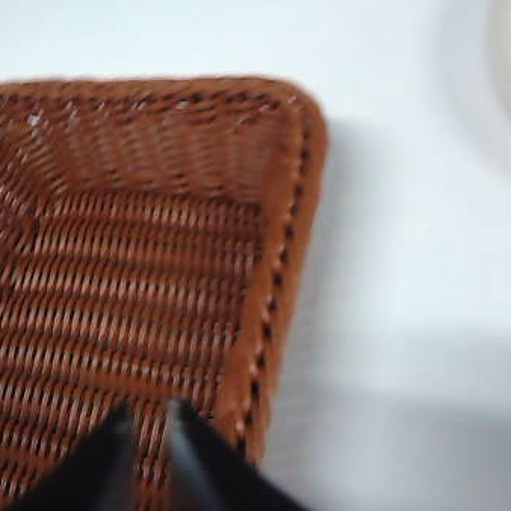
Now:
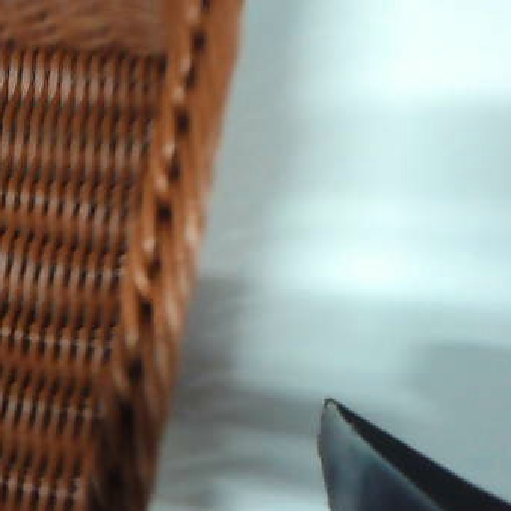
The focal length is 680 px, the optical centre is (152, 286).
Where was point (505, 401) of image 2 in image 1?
[464, 429]
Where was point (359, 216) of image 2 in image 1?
[367, 314]
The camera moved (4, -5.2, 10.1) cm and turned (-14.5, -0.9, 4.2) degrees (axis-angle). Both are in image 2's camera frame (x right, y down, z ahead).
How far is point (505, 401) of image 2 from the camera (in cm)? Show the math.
In image 1: (464, 429)
Lens distortion: small
Corrected for the turn = (464, 429) rotated by (14.5, 0.9, -4.2) degrees = (475, 232)
Disparity in y = 232 - 401 = -169 px
Pixels from centre = 232 - 286 = -54 px
Depth = (focal length * move down - pixels from centre * move ahead) / disparity = (680 * (-5.2) - (-54) * 10.1) / (-169) = (-3536 - (-545.4)) / (-169) = -2990.6 / (-169) = 17.7 cm
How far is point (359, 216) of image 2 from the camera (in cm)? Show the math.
In image 1: (367, 314)
Lens distortion: small
Corrected for the turn = (367, 314) rotated by (14.5, 0.9, -4.2) degrees = (379, 123)
Disparity in y = 123 - 216 = -93 px
Pixels from centre = 123 - 286 = -163 px
Depth = (focal length * move down - pixels from centre * move ahead) / disparity = (680 * (-5.2) - (-163) * 10.1) / (-93) = (-3536 - (-1646.3)) / (-93) = -1889.7 / (-93) = 20.3 cm
